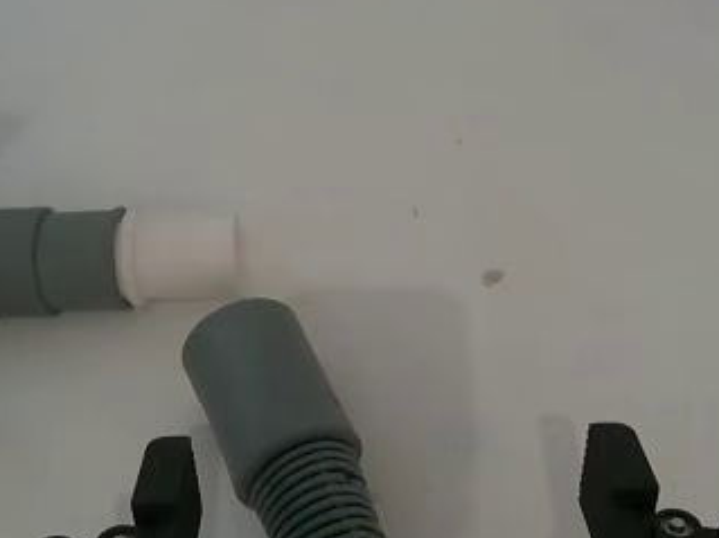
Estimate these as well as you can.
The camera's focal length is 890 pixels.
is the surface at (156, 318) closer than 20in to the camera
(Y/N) Y
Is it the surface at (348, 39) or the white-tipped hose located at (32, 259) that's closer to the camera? white-tipped hose located at (32, 259)
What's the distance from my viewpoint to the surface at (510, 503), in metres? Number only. 0.173
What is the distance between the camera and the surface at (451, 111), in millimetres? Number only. 236
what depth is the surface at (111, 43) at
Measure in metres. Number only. 0.260
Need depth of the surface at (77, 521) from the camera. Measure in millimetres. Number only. 177
